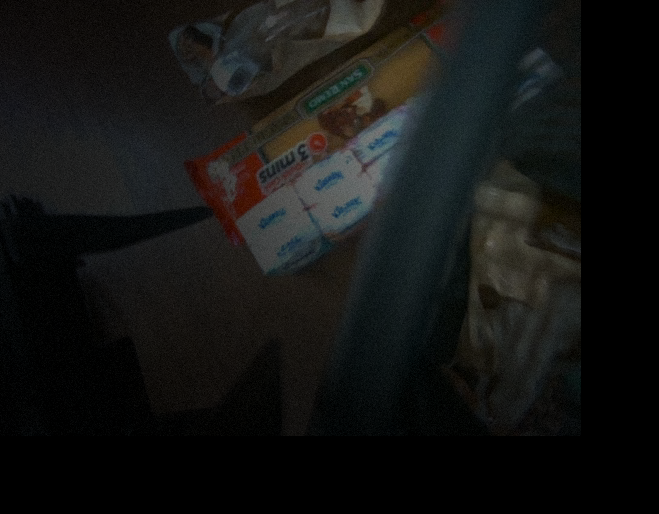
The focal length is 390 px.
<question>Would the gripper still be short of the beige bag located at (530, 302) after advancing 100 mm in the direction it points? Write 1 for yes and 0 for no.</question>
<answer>1</answer>
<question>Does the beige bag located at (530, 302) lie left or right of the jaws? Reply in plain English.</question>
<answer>Aligning the TCP with the beige bag located at (530, 302) requires a shift to the right.</answer>
